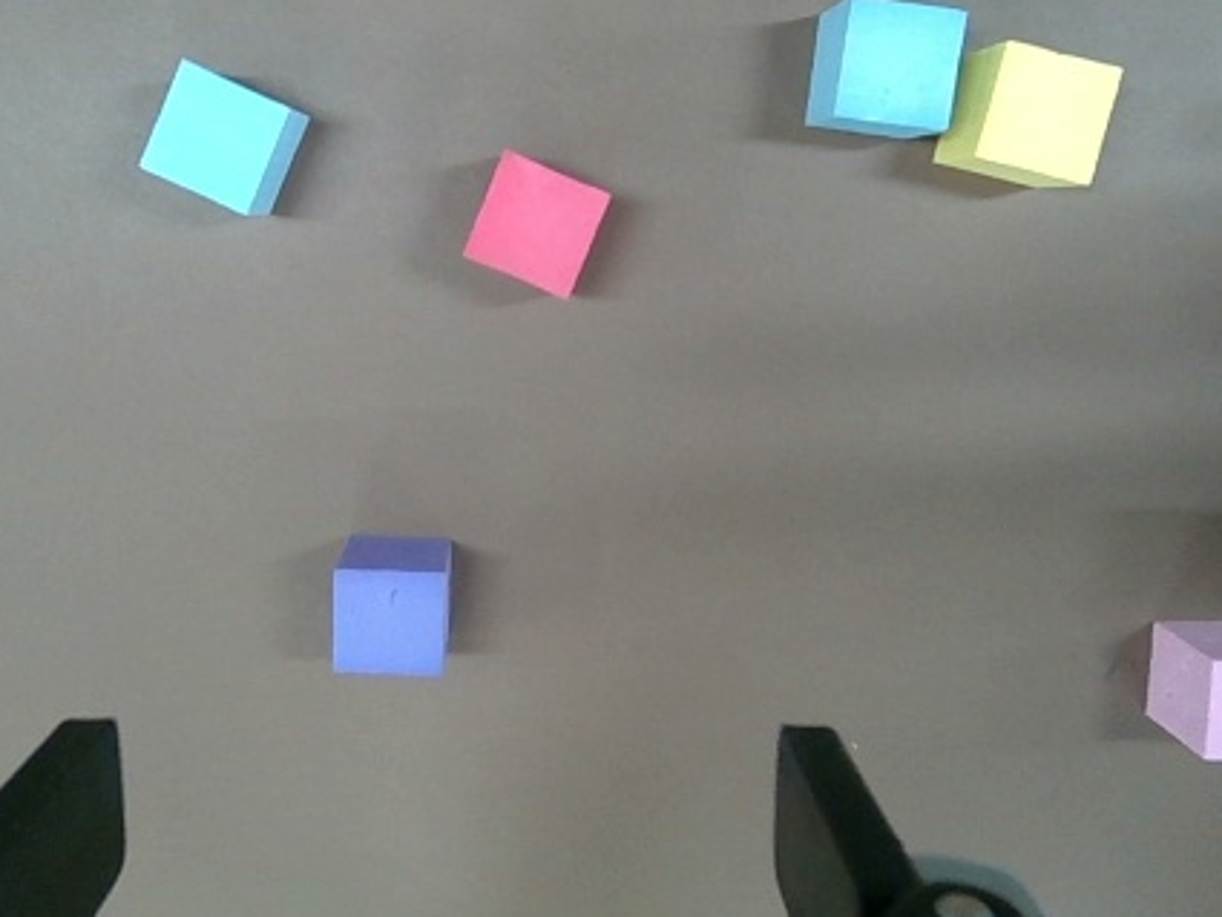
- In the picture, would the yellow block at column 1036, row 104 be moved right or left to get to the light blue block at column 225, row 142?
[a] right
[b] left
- b
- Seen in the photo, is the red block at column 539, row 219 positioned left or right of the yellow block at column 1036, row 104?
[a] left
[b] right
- a
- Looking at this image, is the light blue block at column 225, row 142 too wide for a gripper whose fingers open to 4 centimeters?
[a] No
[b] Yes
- b
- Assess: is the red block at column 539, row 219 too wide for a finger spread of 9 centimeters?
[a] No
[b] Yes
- a
